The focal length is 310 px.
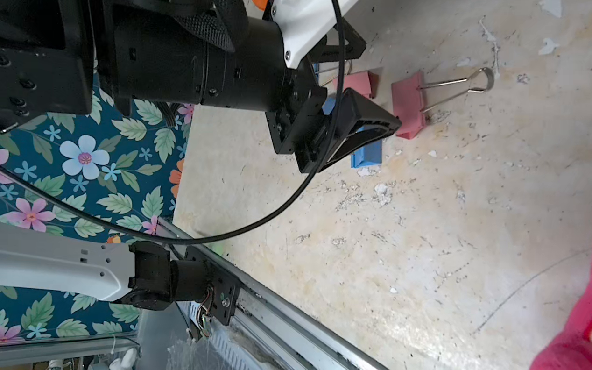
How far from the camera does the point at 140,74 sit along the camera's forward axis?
0.17 meters

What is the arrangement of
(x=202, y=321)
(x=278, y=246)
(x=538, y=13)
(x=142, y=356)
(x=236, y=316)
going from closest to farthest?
(x=538, y=13)
(x=278, y=246)
(x=236, y=316)
(x=202, y=321)
(x=142, y=356)

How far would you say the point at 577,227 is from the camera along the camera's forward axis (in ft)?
0.67

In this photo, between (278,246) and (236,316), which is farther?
(236,316)

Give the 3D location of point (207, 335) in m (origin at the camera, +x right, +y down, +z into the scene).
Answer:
(-0.139, 0.223, 0.474)

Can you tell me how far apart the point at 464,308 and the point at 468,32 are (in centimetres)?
21.5

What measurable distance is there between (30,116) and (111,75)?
44 millimetres

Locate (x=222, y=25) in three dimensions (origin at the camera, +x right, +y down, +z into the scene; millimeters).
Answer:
(-39, -77, 171)

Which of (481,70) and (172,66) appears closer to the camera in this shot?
(172,66)

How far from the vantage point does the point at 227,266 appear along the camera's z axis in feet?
1.65

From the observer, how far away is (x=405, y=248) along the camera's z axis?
286 millimetres

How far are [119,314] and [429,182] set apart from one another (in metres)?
0.80

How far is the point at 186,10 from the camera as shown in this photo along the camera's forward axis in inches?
6.15

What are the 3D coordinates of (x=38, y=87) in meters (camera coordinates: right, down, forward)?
(-0.122, -0.042, 0.150)

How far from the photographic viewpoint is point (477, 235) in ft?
0.80

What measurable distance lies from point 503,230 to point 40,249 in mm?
452

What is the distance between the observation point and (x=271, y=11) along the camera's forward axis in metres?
0.21

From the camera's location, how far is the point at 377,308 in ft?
0.96

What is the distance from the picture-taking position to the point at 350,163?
353 mm

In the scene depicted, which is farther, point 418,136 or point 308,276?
point 308,276

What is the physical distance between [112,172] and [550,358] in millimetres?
804

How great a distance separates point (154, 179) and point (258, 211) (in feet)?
1.44

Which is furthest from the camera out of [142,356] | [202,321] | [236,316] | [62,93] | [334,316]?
[142,356]
